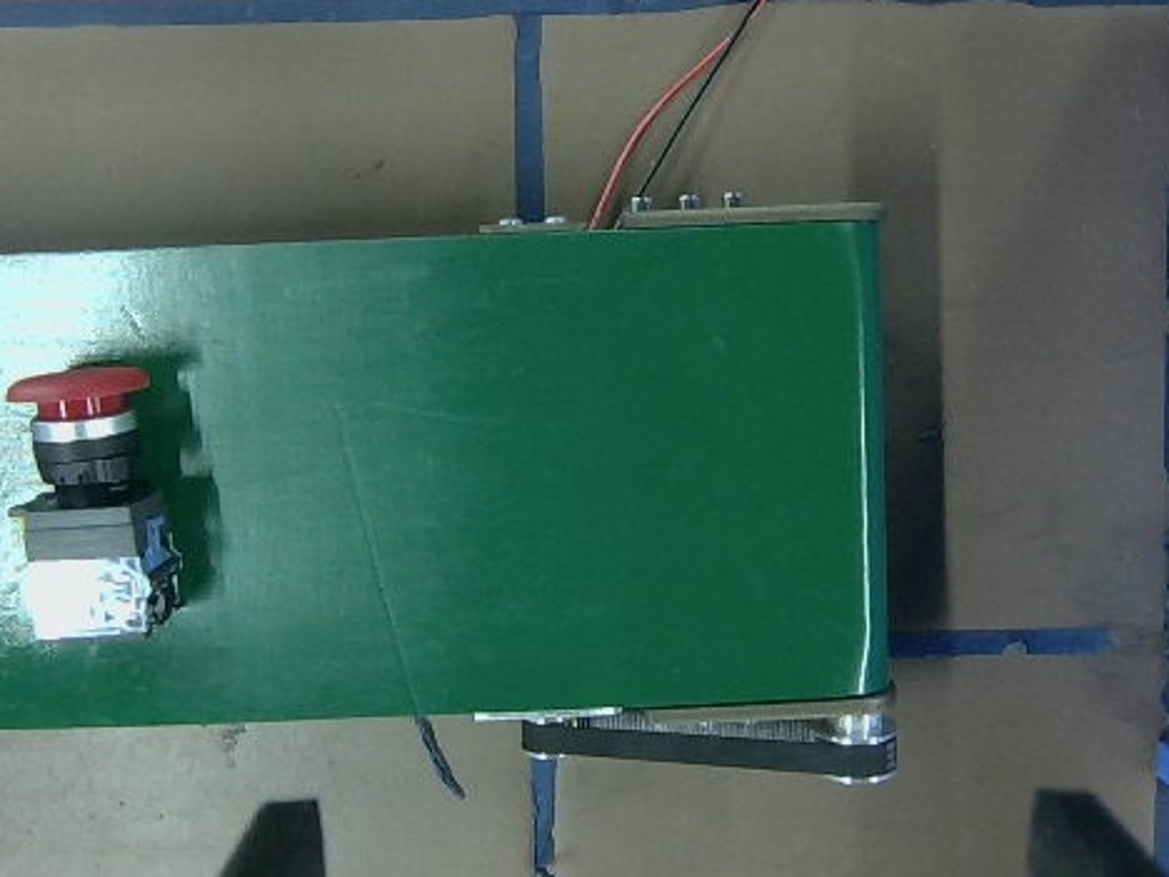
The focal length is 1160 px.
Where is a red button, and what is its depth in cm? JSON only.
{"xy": [76, 393], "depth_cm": 34.7}
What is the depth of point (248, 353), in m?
0.361
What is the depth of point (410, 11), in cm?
42.0
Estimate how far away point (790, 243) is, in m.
0.355
